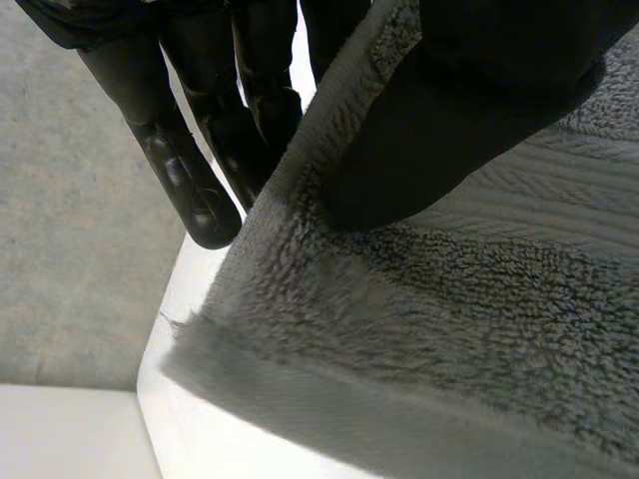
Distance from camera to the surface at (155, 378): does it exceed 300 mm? yep
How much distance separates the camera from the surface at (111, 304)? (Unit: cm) About 61.4 cm.
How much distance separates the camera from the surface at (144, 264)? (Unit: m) The camera is 0.629 m from the surface at (144, 264).
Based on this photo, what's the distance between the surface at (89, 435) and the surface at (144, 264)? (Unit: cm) They're about 24.9 cm apart.
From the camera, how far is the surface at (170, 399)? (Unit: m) The surface at (170, 399) sits about 0.509 m away.
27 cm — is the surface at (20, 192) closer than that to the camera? nope
